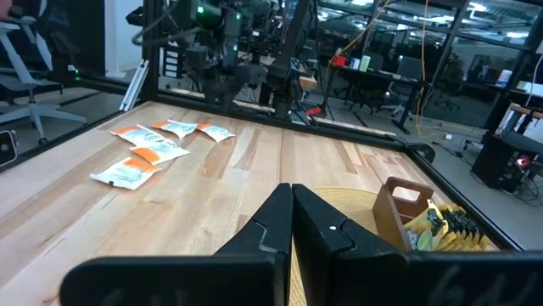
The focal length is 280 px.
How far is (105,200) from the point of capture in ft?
1.157

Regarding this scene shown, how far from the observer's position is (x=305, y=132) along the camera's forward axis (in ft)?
2.515

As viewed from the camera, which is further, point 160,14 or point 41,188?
point 160,14

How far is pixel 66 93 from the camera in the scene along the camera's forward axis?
212.2 centimetres

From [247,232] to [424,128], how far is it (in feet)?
14.695

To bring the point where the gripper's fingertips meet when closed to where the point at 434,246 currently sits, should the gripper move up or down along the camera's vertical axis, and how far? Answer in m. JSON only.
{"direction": "down", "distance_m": 0.087}

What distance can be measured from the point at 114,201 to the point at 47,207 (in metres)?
0.070

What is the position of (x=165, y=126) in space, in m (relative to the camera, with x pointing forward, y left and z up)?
(0.600, 0.229, 0.055)

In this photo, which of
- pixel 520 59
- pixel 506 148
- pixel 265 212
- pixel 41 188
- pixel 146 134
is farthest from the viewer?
pixel 520 59

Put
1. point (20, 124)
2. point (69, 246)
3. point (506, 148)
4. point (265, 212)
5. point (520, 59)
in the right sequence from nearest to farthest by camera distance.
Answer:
point (265, 212)
point (69, 246)
point (20, 124)
point (506, 148)
point (520, 59)

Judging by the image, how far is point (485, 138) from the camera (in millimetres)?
3058

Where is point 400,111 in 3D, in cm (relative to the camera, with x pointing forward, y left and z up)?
(385.9, -183.6, 55.9)

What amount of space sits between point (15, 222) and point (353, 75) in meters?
3.784

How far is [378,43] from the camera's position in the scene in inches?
140.17

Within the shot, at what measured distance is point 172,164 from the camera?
0.466m

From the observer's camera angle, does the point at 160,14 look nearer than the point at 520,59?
Yes

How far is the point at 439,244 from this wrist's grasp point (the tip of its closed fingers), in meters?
0.271

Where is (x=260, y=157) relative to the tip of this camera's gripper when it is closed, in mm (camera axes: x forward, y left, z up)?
(451, 32, 6)

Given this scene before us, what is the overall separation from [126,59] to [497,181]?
4.056m

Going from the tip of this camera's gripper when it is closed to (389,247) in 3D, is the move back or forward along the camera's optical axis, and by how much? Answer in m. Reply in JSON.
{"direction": "back", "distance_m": 0.048}

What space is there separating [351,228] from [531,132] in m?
4.284

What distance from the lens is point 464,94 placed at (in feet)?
12.342

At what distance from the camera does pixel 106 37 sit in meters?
2.555

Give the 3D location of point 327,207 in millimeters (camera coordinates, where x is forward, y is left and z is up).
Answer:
(82, -17, -17)

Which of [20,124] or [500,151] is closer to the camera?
[20,124]

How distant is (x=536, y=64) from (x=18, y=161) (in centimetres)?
470.2

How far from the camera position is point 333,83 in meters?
3.731
